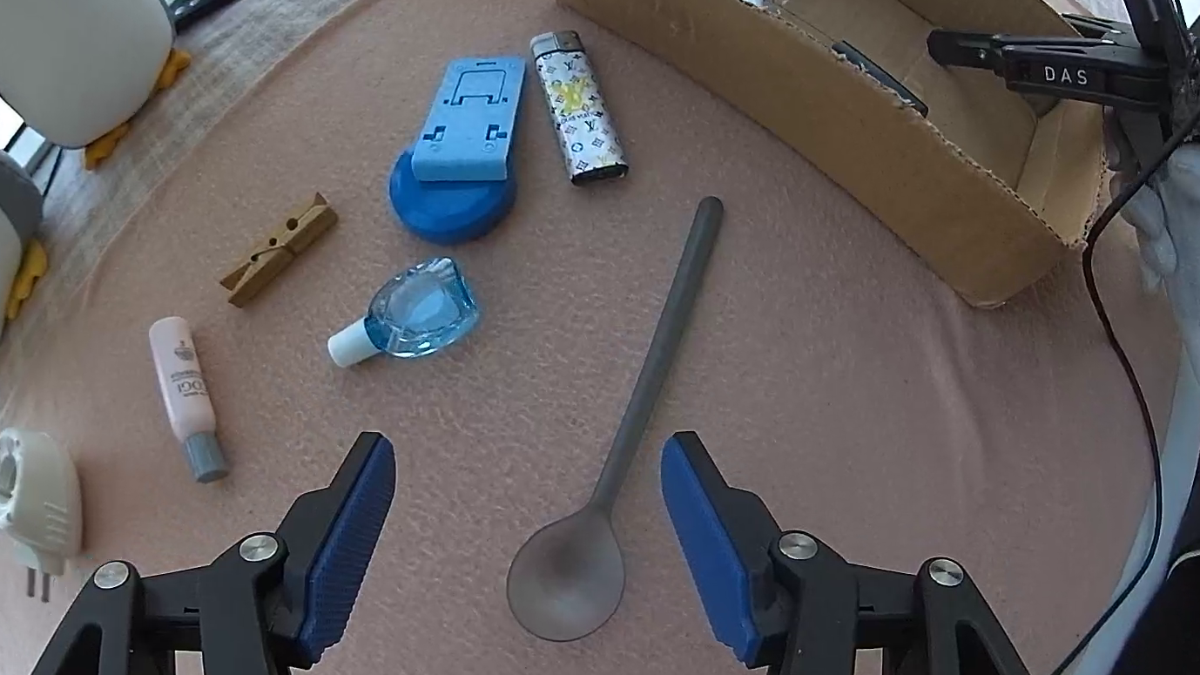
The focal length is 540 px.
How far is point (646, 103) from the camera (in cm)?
21.3
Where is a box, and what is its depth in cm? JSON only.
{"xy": [801, 90], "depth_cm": 16.0}
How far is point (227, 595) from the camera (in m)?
0.060
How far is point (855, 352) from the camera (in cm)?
16.8
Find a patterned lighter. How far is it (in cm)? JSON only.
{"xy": [579, 107], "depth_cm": 20.5}
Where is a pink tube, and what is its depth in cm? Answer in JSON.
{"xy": [185, 399], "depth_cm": 17.9}
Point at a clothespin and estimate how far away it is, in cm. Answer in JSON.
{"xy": [279, 251], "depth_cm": 20.2}
